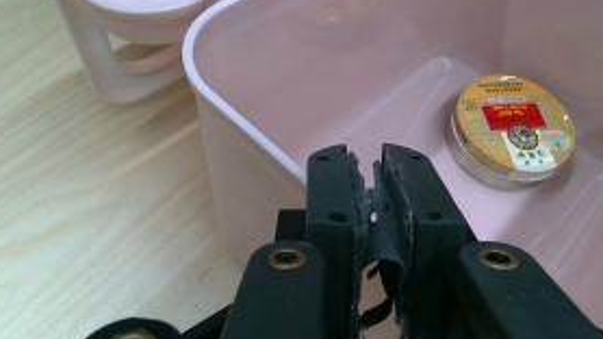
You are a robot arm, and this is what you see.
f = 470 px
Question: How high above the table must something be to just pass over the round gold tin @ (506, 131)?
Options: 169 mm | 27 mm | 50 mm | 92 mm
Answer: 27 mm

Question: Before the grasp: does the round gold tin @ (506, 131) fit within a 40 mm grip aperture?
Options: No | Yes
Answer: No

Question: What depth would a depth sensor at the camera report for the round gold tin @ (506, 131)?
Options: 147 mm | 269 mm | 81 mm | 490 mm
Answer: 269 mm

